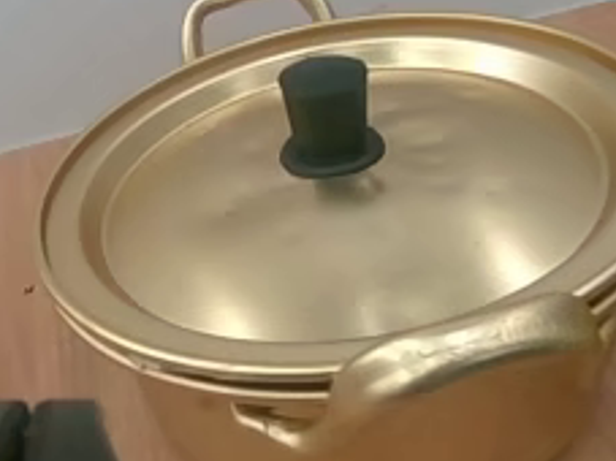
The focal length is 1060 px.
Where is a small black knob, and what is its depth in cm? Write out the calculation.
Pixel: (329, 120)
Endpoints: (329, 55), (333, 177)
Size in the image = sqrt((333 - 329)^2 + (177 - 55)^2) = 122 px
Real size ≈ 3.2 cm
Depth = focal length * real size / size in the image = 1060 * 3.2 / 122 = 27.8 cm
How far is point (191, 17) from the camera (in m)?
0.362
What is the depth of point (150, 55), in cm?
48.5
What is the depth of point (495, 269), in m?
0.238
